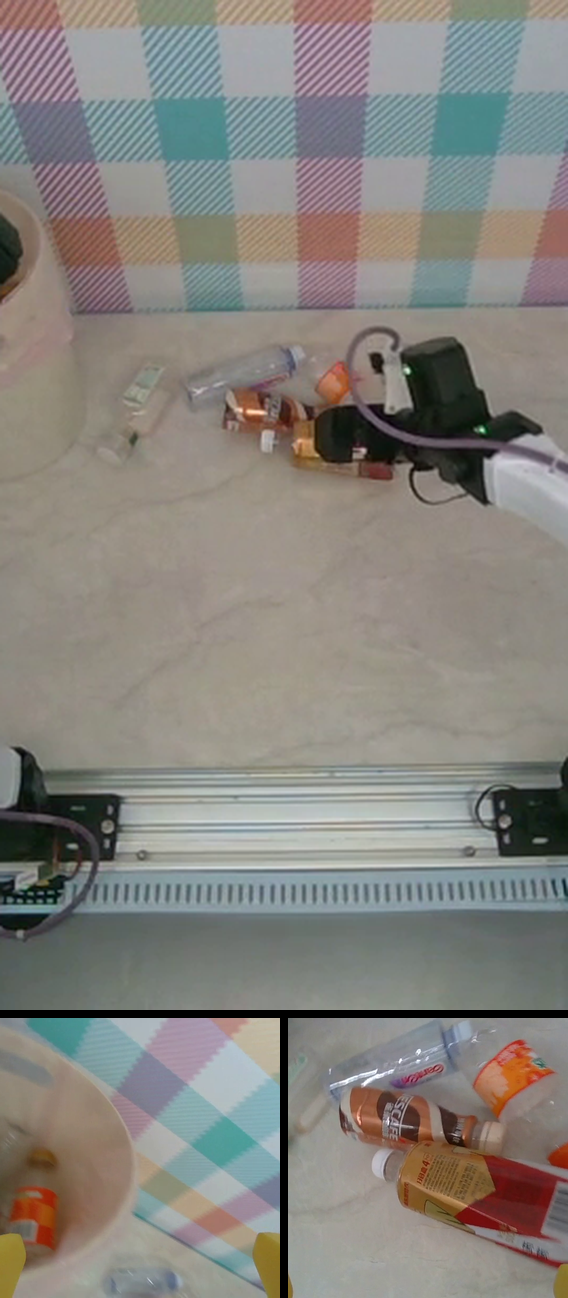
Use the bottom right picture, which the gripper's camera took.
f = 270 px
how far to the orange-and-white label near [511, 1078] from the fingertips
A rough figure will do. 0.18 metres
